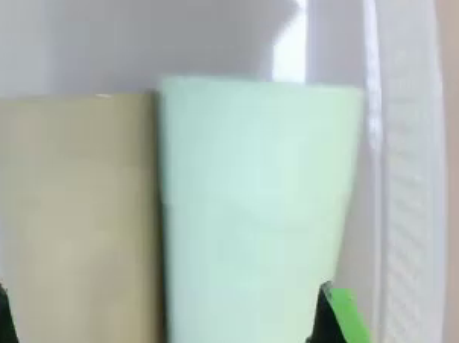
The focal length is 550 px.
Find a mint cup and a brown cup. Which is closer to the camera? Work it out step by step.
Mint cup: at (260, 246), depth ≈ 20.3 cm
Brown cup: at (75, 257), depth ≈ 23.3 cm
Compare the depths: 20.3 < 23.3
Closer: mint cup
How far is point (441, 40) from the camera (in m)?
0.317
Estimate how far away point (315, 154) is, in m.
0.195
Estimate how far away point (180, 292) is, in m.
0.231
